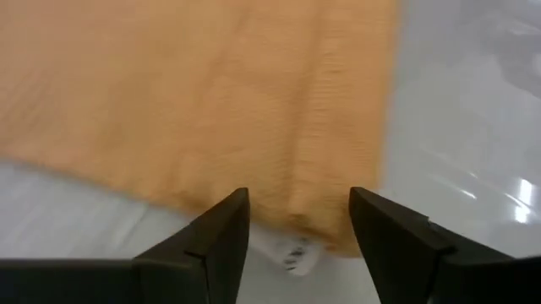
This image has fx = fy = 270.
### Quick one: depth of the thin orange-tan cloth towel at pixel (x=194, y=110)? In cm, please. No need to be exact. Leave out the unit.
13

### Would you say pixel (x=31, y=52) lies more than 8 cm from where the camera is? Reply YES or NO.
YES

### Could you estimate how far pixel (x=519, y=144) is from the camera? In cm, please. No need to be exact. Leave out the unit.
18

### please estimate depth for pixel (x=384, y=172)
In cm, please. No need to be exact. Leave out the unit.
15

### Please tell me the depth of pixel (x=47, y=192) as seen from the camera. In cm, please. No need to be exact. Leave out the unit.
11

